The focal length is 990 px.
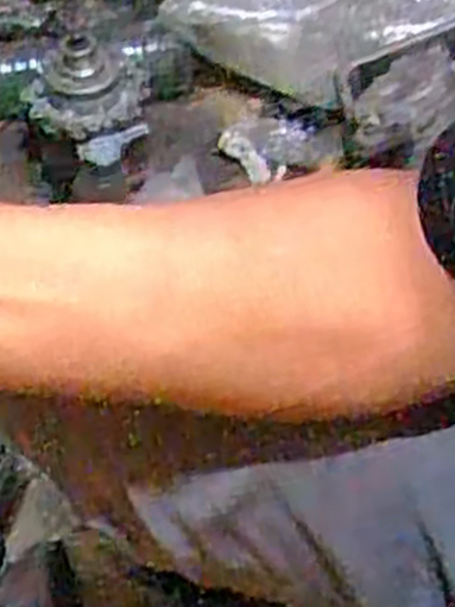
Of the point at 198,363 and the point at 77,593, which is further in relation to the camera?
the point at 77,593

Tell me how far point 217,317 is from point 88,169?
0.699 m

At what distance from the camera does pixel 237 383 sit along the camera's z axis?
36.6 cm

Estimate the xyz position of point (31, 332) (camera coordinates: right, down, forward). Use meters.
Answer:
(-0.065, 0.010, 0.330)

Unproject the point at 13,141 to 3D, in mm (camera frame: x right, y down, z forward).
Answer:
(-215, -162, 980)

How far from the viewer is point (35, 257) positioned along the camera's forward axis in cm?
33.4

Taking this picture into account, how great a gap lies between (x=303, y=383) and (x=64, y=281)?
0.099 m

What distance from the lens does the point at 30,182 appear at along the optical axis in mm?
1001

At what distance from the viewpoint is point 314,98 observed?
110.2 cm

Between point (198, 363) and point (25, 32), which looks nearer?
point (198, 363)

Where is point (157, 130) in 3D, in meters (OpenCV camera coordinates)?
(-0.075, -0.184, 1.044)

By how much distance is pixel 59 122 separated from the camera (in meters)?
0.988

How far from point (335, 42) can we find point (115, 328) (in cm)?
80.7

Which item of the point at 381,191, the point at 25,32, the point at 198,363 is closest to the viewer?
the point at 198,363

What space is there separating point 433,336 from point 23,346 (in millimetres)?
160

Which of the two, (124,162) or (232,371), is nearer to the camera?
(232,371)

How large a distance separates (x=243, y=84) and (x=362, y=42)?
0.449 feet

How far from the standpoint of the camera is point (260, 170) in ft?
3.671

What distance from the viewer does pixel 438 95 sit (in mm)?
920

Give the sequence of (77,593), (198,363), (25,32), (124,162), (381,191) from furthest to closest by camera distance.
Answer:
(25,32)
(124,162)
(77,593)
(381,191)
(198,363)

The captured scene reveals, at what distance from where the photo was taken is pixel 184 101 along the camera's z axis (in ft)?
3.520

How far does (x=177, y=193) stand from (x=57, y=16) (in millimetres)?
346

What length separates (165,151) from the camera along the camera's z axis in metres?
1.067
